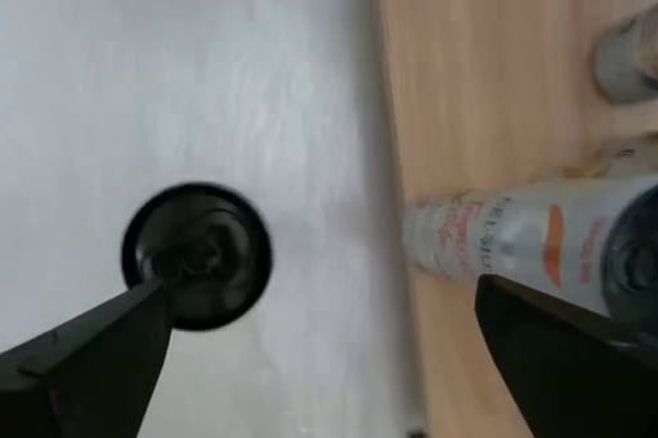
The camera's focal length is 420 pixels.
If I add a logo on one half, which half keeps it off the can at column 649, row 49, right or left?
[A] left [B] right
[A] left
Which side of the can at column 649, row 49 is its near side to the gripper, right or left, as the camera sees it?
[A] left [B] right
[A] left
